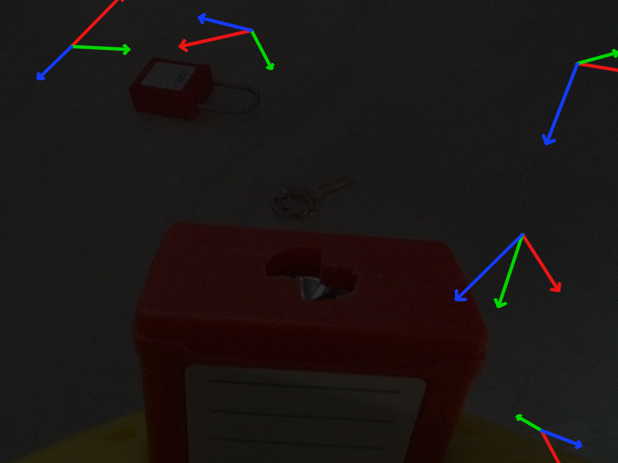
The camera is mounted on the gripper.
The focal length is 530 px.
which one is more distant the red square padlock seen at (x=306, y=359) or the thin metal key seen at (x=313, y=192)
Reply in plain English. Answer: Between the red square padlock seen at (x=306, y=359) and the thin metal key seen at (x=313, y=192), the more distant from the lens is the thin metal key.
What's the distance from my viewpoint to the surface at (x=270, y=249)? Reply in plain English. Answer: The picture puts the surface at (x=270, y=249) at a depth of 6.9 centimetres.
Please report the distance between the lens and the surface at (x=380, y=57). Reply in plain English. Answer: The surface at (x=380, y=57) lies at roughly 40.4 centimetres from the camera.
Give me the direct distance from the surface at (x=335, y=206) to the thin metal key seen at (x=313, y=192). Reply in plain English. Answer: Measured point to point, the surface at (x=335, y=206) and the thin metal key seen at (x=313, y=192) are 1.6 centimetres apart.
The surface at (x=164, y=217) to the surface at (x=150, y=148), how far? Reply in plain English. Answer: The distance from the surface at (x=164, y=217) to the surface at (x=150, y=148) is 6.1 centimetres.
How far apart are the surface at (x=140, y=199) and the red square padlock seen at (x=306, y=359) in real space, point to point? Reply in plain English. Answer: The direct distance between the surface at (x=140, y=199) and the red square padlock seen at (x=306, y=359) works out to 27.7 centimetres.
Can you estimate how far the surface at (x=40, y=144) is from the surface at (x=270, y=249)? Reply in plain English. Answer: Measured point to point, the surface at (x=270, y=249) and the surface at (x=40, y=144) are 33.3 centimetres apart.
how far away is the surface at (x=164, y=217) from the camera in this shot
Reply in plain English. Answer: The surface at (x=164, y=217) lies at roughly 30.6 centimetres from the camera.
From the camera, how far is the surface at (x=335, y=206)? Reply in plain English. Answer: The distance between the lens and the surface at (x=335, y=206) is 31.1 centimetres.
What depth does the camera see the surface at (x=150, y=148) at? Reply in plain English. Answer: The surface at (x=150, y=148) appears at a camera distance of 34.2 centimetres.
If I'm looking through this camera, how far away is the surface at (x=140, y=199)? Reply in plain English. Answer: The surface at (x=140, y=199) sits 31.5 centimetres from the camera.
